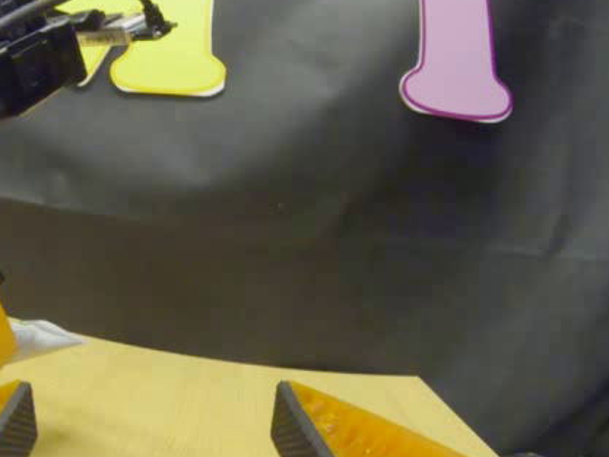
1. Compute the norm of the vector from the spot at (421, 355) to the spot at (215, 98). Report lengths in mm.
448
2. Where along the depth axis is the spot at (215, 98), counting from the camera (mm)?
527
3. Looking at this photo, what's the depth of the spot at (267, 24) (mm)?
526
4. From where this photo was taken, how far away is the spot at (349, 57) (mm)?
524
5. What depth would a depth sensor at the camera report for the spot at (278, 232) (mm)?
549
6. In three-dimensional space, how far apart are the spot at (349, 57) and the spot at (203, 327) (mm)?
414
7. What is the distance between the camera and the spot at (203, 327) (mm)?
568
